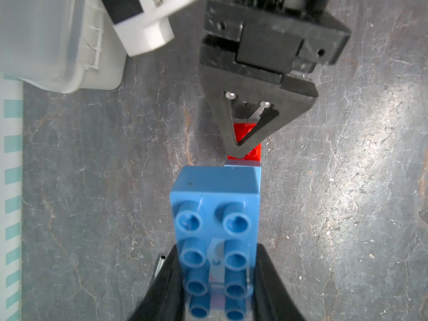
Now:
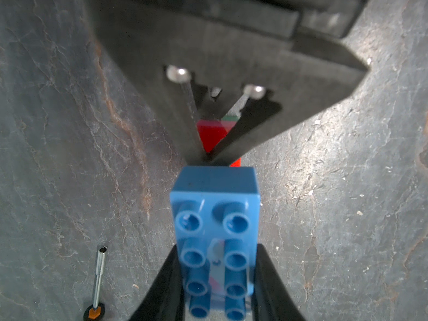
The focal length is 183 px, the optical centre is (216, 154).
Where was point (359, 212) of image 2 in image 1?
[371, 255]
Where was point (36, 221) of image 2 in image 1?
[121, 228]
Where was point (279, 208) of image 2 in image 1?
[302, 242]
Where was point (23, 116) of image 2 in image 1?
[133, 157]
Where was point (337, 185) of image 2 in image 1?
[350, 229]
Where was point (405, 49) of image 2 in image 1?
[394, 136]
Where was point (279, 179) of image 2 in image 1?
[302, 218]
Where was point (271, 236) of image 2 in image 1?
[295, 266]
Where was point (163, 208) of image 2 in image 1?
hidden
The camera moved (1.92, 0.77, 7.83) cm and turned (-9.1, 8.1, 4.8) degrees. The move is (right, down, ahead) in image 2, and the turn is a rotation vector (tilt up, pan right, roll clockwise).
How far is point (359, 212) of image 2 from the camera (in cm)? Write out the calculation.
Match in image 1: (371, 255)
Lens distortion: small, but non-square pixels can throw off triangulation
Depth by eye: about 18.0 cm
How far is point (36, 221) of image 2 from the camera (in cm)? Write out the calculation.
Match in image 1: (121, 228)
Lens distortion: small, but non-square pixels can throw off triangulation
Depth by eye: about 20.9 cm
